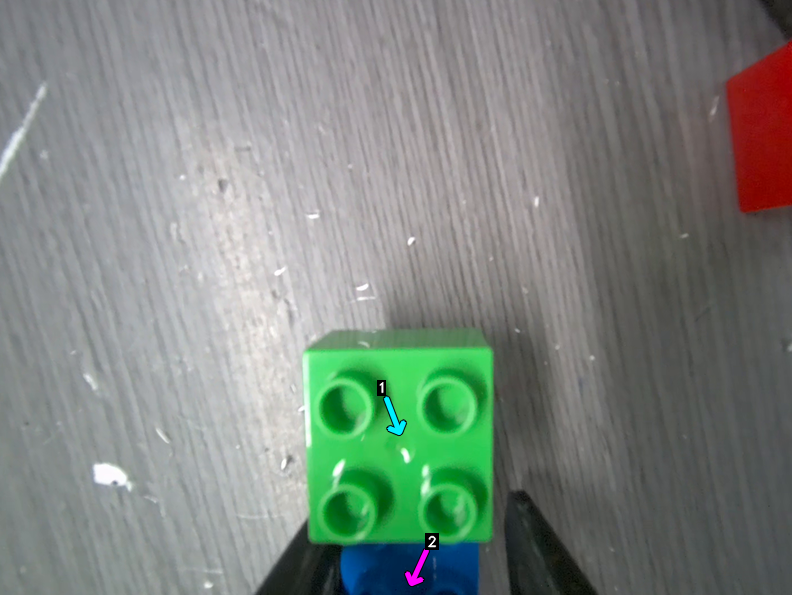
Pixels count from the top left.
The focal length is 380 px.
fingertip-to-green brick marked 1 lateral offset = 7 millimetres left.
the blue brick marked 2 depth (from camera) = 76 millimetres.
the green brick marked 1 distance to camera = 66 millimetres.
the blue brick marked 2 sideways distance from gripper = 6 millimetres left.
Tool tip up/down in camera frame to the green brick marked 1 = Up.
